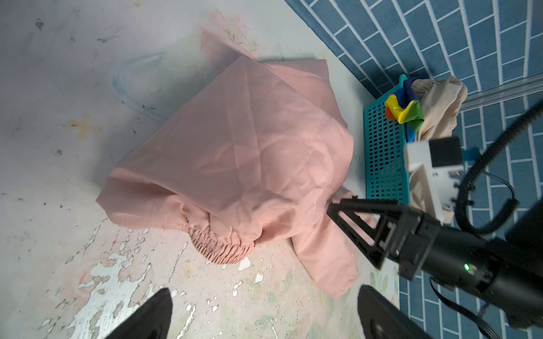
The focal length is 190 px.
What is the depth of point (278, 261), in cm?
32.1
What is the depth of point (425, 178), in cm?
21.4
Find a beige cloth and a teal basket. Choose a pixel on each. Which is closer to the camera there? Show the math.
Beige cloth: pixel (442, 95), depth: about 42.0 cm
Teal basket: pixel (387, 177), depth: about 47.6 cm
Depths: 42.0 < 47.6
Closer: beige cloth
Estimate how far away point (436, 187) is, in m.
0.21
